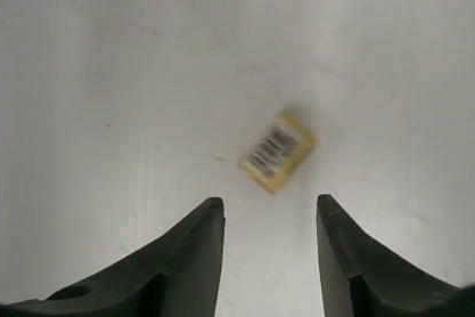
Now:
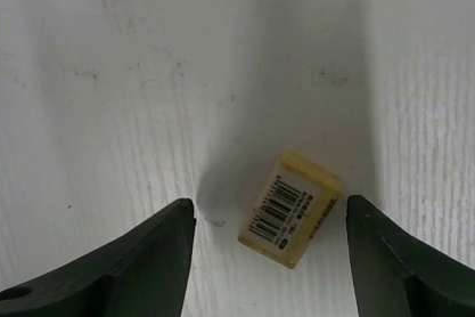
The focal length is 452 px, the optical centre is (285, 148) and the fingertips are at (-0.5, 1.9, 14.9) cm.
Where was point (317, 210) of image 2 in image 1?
[298, 153]
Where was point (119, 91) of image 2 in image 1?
[170, 47]
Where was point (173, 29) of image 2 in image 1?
[222, 11]
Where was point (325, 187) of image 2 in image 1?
[306, 140]
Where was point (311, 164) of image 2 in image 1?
[299, 126]
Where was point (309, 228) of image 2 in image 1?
[290, 166]
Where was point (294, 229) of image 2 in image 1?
[280, 165]
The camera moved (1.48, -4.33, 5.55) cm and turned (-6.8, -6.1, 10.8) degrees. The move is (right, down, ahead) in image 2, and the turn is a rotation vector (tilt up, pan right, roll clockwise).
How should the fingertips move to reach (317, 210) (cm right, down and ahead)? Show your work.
In image 1: (298, 153)
Lens distortion: small
With the camera's turn undone = (298, 153) rotated by (6.8, 6.1, -10.8) degrees = (342, 92)
Parallax in y = 92 - 210 = -118 px
Pixels from centre = 92 - 148 = -56 px
Depth = (focal length * move down - pixels from centre * move ahead) / parallax = (452 * (-4.33) - (-56) * 5.55) / (-118) = (-1957.16 - (-310.8)) / (-118) = -1646.36 / (-118) = 14.0 cm
Right of the camera = (x - centre x) * depth / focal length = (317 - 285) * 14.0 / 452 = 1.0 cm
Down from the camera = (y - centre y) * depth / focal length = (210 - 148) * 14.0 / 452 = 1.9 cm
From the fingertips = (right, down, depth) - fingertips = (1.0, 1.9, 14.0) - (-0.5, 1.9, 14.9) = (1.5, 0.0, -0.9) cm
Is that point where the fingertips would close? yes
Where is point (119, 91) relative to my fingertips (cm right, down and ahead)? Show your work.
In image 1: (170, 47)
Lens distortion: small
With the camera's turn undone = (170, 47) rotated by (6.8, 6.1, -10.8) degrees = (195, 12)
Parallax in y = 12 - 91 = -79 px
Pixels from centre = 12 - 148 = -136 px
Depth = (focal length * move down - pixels from centre * move ahead) / parallax = (452 * (-4.33) - (-136) * 5.55) / (-79) = (-1957.16 - (-754.8)) / (-79) = -1202.36 / (-79) = 15.2 cm
Right of the camera = (x - centre x) * depth / focal length = (119 - 285) * 15.2 / 452 = -5.6 cm
Down from the camera = (y - centre y) * depth / focal length = (91 - 148) * 15.2 / 452 = -1.9 cm
From the fingertips = (right, down, depth) - fingertips = (-5.6, -1.9, 15.2) - (-0.5, 1.9, 14.9) = (-5.1, -3.8, 0.3) cm
Is that point where the fingertips would close? no
